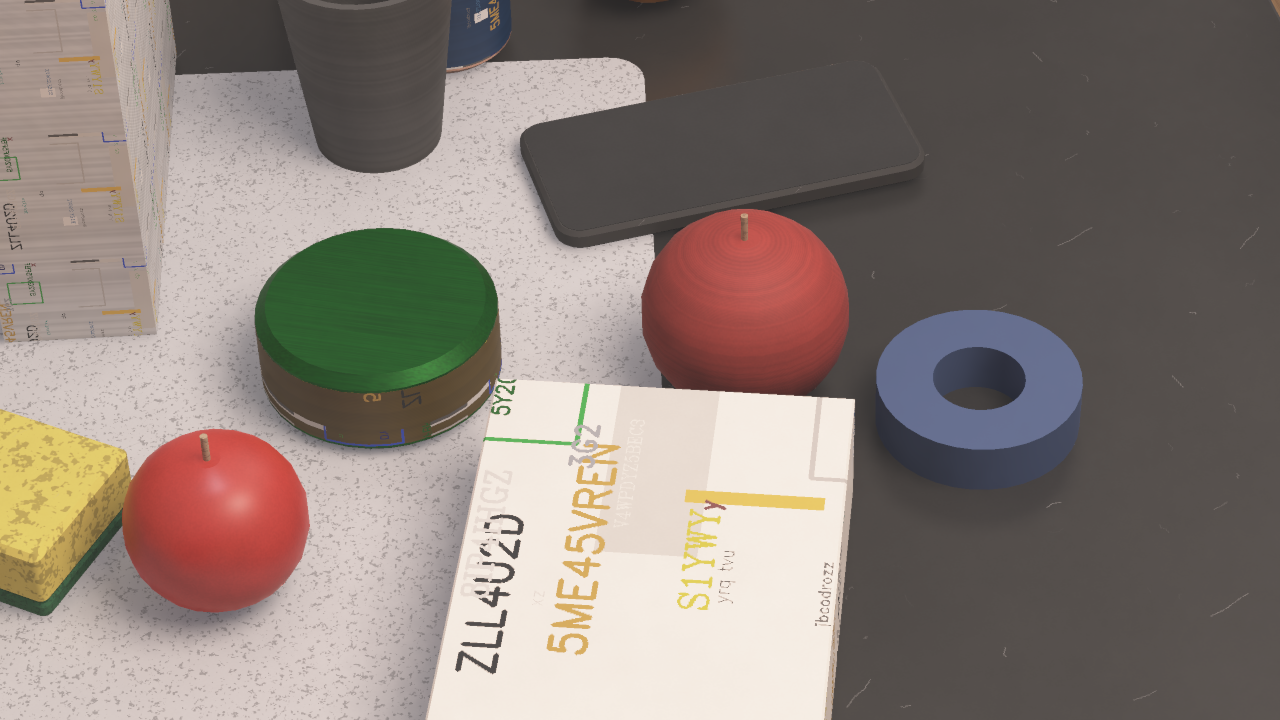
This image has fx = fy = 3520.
distance camera to the can near (378, 338) (m): 1.21
the can near (378, 338) distance from the spot at pixel (865, 396) (m): 0.17
the spot at pixel (556, 454) observed depth (m): 1.15
the spot at pixel (865, 396) distance from viewpoint (m): 1.24
